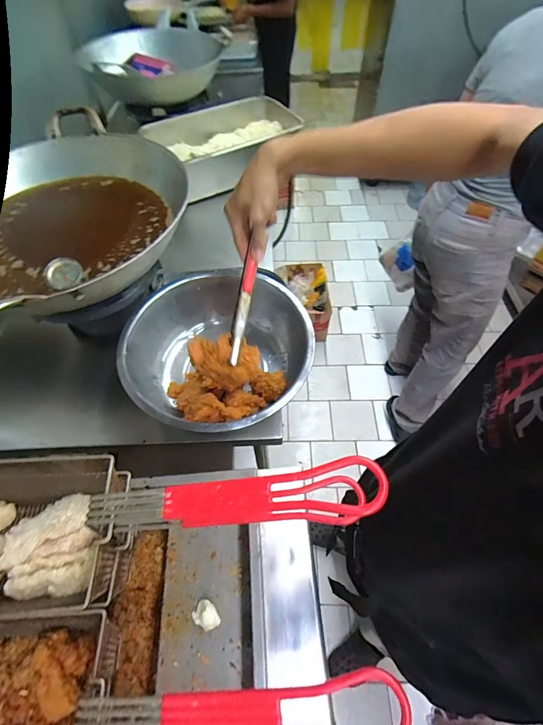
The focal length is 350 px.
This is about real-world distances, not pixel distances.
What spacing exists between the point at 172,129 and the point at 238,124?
261mm

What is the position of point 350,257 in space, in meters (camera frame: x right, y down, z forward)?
(0.537, -0.708, 2.378)

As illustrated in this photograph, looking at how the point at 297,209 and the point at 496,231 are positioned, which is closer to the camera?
the point at 496,231

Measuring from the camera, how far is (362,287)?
7.189 ft

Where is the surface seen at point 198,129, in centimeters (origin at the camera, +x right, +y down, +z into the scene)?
(-28.4, -91.1, 137.4)

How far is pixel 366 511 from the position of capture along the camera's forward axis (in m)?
0.297

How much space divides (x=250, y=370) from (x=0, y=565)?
0.415 metres

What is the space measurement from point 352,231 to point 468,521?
2.619m

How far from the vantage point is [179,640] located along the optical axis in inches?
22.94

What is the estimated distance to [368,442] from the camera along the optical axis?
1611 millimetres

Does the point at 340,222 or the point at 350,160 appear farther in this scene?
the point at 340,222

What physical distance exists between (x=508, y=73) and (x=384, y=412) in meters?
1.244

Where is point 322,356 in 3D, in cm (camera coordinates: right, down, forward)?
(26.8, -3.1, 185.2)

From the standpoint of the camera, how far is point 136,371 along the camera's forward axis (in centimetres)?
67.5

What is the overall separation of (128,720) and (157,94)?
1684 mm

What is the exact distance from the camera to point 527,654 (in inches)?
9.23

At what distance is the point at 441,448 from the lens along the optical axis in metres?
0.339

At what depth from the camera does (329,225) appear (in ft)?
8.577

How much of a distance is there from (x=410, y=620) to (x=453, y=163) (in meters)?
0.531

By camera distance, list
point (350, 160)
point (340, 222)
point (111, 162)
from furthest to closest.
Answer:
point (340, 222) > point (111, 162) > point (350, 160)

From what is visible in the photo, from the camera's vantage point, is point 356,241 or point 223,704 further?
point 356,241

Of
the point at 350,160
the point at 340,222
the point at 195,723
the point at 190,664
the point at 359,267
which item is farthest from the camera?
the point at 340,222

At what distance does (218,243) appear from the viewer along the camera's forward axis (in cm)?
107.9
